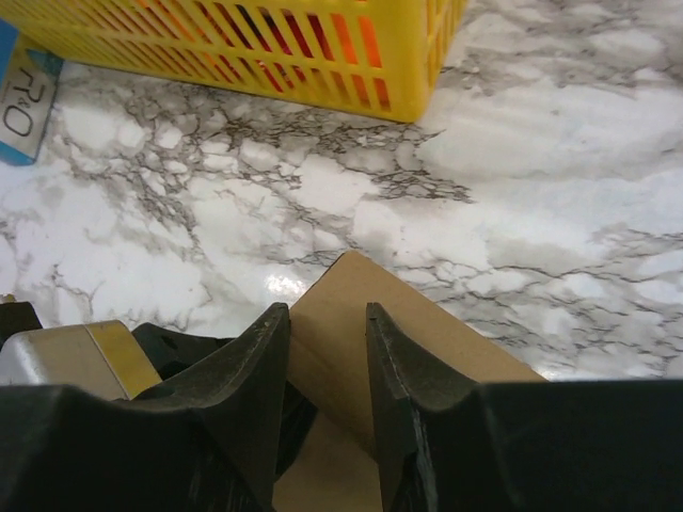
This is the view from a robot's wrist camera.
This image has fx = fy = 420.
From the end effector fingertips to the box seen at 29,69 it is 42.6 cm.
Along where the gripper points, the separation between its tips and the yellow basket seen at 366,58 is 15.1 cm.
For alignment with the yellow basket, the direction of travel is right.
